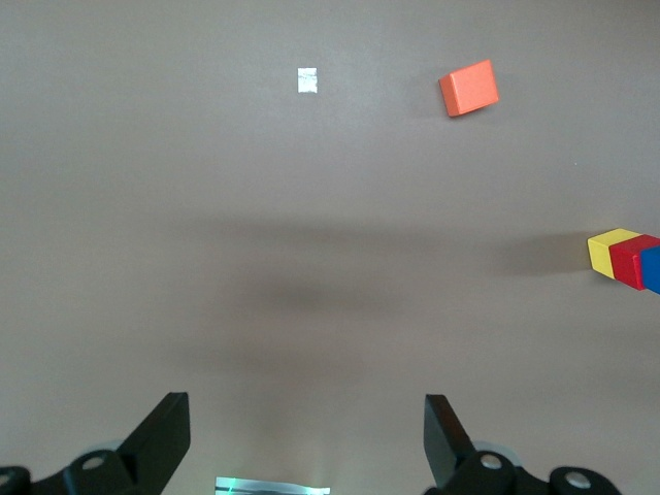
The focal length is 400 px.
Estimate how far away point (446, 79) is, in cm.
48.4
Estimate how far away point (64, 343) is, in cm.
61.3
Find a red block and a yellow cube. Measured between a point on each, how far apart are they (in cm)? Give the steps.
Red block: at (624, 253), depth ≈ 49.9 cm
Yellow cube: at (599, 244), depth ≈ 54.2 cm
Gap in the image plane ≈ 1.1 cm
Depth gap = 54.2 − 49.9 = 4.3 cm
Distance = √(gap in the image plane² + depth gap²) = √(1.1² + 4.3²) = 4.4 cm
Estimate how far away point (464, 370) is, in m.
0.623
